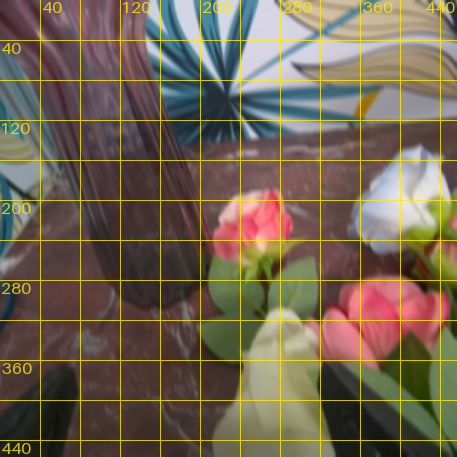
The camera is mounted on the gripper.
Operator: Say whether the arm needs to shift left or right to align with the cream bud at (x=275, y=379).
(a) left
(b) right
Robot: (b) right
